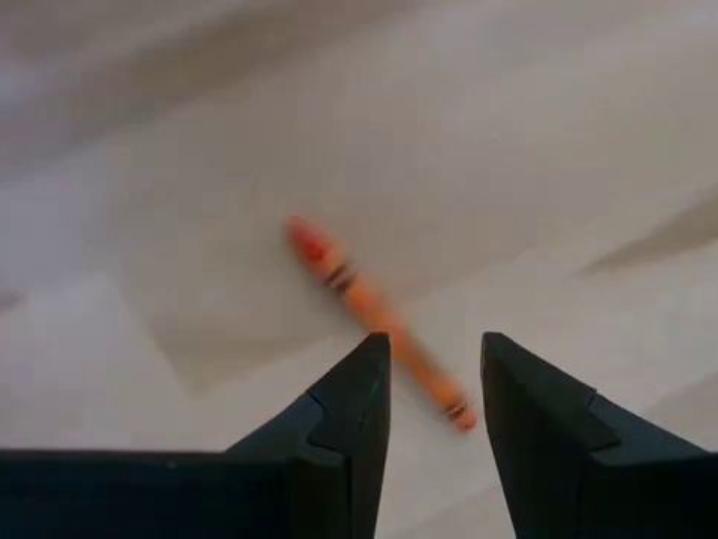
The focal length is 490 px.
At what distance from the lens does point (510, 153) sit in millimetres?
140

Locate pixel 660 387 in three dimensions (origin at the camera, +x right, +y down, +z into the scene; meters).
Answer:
(0.122, 0.047, 0.185)

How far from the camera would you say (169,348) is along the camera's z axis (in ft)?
0.455

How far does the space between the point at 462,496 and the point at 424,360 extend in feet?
0.213

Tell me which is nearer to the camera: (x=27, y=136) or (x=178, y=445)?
(x=27, y=136)

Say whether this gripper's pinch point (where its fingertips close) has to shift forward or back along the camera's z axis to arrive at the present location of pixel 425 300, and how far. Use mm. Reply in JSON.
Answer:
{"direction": "forward", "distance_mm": 42}

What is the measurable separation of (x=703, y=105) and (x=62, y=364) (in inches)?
8.11

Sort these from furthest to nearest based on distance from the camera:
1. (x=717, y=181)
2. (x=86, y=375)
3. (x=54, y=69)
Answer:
(x=717, y=181) > (x=86, y=375) > (x=54, y=69)

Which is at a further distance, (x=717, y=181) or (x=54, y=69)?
(x=717, y=181)

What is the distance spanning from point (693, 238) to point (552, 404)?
0.136m

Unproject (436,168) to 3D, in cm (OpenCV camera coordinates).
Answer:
(2.2, -2.9, 13.7)

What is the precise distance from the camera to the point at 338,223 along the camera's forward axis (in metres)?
0.136

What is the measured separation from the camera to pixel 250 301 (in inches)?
5.47

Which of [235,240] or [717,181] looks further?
[717,181]

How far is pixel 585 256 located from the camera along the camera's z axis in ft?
0.516

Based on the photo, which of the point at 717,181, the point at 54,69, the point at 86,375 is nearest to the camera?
the point at 54,69

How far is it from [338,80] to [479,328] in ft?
0.288

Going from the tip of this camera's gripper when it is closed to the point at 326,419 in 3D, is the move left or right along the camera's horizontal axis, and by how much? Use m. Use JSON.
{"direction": "left", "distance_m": 0.023}

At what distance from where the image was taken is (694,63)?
0.466ft

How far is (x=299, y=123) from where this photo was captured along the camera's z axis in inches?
4.95

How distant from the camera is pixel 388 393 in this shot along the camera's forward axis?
89 millimetres

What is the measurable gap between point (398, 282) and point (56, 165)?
0.092m

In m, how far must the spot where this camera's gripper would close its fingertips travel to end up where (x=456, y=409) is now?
0.065

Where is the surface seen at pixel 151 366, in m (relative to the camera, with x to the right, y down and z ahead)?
(-0.058, 0.027, 0.139)

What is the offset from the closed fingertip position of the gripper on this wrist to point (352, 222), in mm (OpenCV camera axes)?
(-20, -33, 29)

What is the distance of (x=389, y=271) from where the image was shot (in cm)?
14.4
